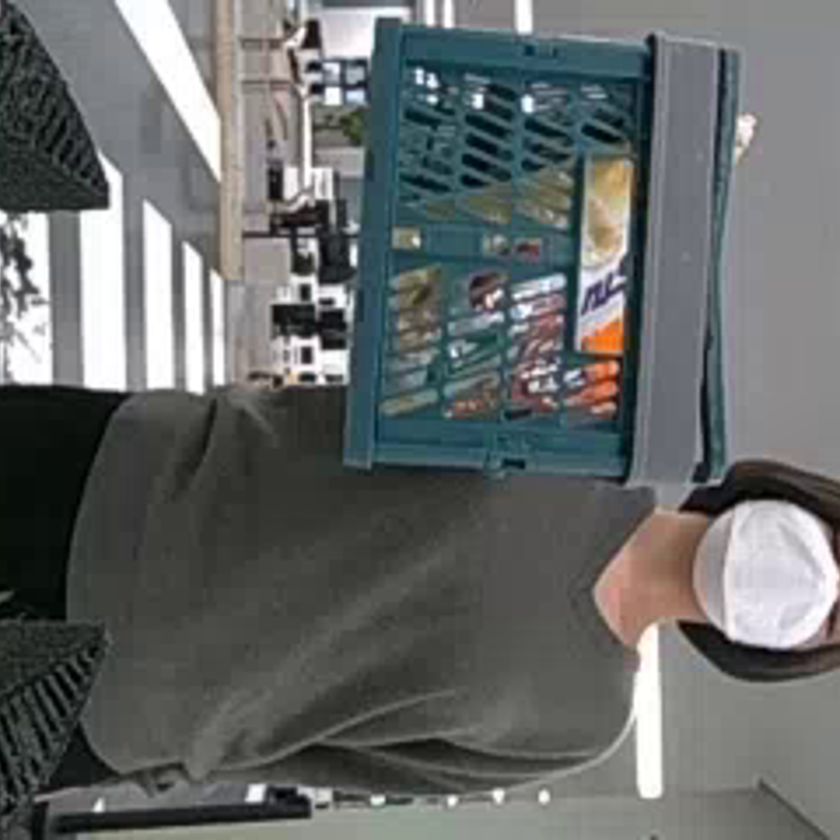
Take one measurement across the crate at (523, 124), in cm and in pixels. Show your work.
Actual size ~ 23.8 cm
Opposite edges: (360, 244), (720, 263)
Size in pixels = sqrt((720 - 360)**2 + (263 - 244)**2) = 361 px
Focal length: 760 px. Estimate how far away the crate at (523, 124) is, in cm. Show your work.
Depth = focal length * actual size / size in pixels = 760 * 23.8 / 361 = 50.1 cm
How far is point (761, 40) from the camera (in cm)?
317.4
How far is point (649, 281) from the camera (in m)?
0.495
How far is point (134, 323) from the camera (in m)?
3.761
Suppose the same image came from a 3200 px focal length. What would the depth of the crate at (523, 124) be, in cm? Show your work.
Depth = focal length * actual size / size in pixels = 3200 * 23.8 / 361 = 211.0 cm
